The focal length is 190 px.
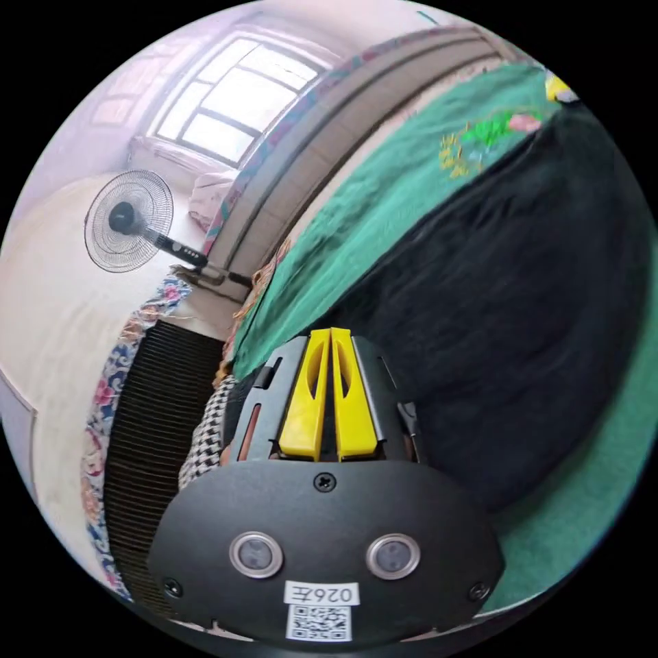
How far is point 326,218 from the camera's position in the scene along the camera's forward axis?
0.504 metres

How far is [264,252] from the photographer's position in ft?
4.601

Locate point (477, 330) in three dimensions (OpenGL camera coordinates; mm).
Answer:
(134, 4, -146)

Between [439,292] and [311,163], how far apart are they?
4.543ft

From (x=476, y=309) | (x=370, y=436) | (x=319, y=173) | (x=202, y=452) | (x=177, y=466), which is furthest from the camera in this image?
(x=319, y=173)

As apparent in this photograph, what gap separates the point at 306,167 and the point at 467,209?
1.304 meters

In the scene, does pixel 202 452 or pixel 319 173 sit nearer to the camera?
pixel 202 452

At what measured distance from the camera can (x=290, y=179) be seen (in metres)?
1.044

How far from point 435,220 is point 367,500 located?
0.314 metres

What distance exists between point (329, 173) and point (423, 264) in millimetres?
1337

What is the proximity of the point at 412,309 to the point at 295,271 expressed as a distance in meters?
0.422

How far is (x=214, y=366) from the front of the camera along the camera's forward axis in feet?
3.369

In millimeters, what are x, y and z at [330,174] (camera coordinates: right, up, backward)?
(-4, 1106, -1068)

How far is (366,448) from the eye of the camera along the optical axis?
0.062 metres

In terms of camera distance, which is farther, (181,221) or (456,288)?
(181,221)

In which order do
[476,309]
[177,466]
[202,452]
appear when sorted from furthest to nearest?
[177,466] > [202,452] > [476,309]

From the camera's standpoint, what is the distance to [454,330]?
0.164 metres

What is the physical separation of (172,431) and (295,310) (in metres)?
0.848

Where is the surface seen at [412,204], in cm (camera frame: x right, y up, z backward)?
(14.5, 22.9, -27.8)

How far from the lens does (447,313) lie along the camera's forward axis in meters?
0.174

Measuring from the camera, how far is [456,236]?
19.2 centimetres

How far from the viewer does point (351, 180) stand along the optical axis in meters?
0.471

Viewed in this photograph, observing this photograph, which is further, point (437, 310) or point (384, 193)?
point (384, 193)
